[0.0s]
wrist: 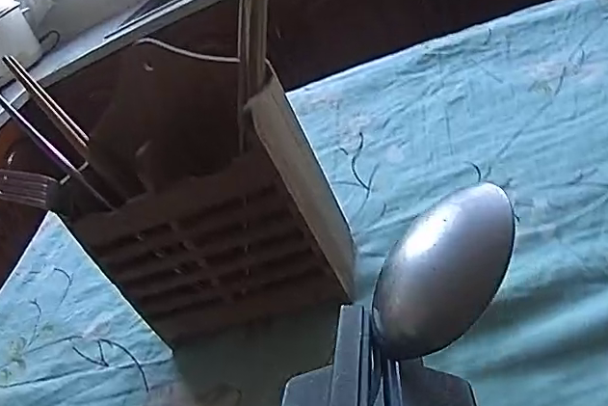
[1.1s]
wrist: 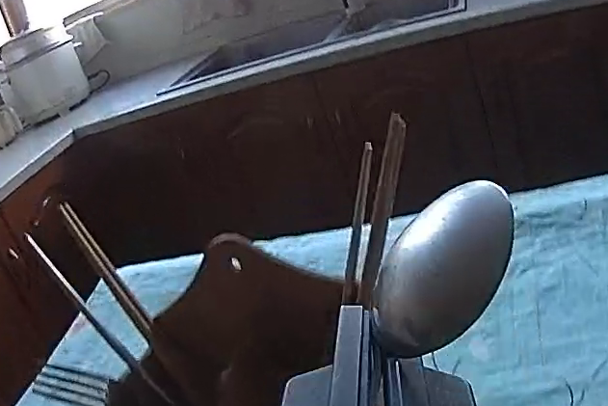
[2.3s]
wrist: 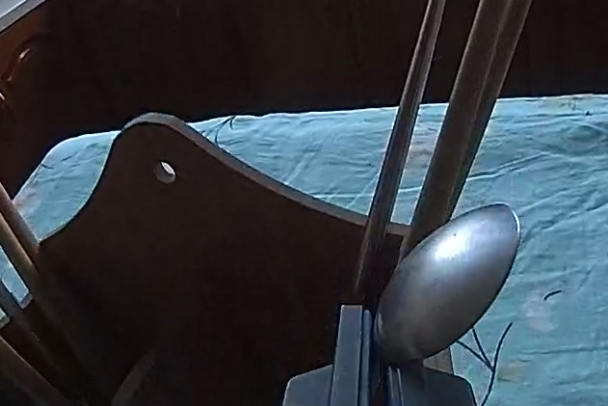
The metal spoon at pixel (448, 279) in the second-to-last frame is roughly 2.1 centimeters across.
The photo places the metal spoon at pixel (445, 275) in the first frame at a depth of 10.1 centimeters.
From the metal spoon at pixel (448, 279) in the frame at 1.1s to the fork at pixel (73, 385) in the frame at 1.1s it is 55.8 centimeters.
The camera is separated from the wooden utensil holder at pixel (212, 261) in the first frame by 34.0 centimeters.
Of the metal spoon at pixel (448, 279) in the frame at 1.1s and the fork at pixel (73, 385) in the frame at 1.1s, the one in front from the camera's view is the metal spoon.
